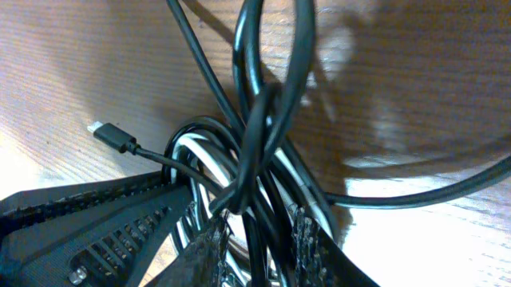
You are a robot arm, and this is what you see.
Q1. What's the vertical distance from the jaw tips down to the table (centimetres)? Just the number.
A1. 3.4

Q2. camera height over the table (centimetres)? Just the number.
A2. 9.6

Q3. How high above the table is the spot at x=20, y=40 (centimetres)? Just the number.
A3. 0.0

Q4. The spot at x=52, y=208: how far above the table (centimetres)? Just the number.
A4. 6.1

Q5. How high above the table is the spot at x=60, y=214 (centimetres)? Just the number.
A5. 6.0

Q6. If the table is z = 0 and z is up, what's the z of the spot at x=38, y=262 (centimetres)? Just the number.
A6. 7.7

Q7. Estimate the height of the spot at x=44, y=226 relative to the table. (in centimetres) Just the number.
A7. 6.8

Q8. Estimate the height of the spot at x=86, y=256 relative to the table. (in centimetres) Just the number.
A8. 6.4

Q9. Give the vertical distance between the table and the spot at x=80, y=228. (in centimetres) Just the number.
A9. 6.0

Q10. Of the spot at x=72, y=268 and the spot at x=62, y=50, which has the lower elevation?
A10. spot at x=62, y=50

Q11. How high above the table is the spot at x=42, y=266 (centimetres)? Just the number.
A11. 7.7

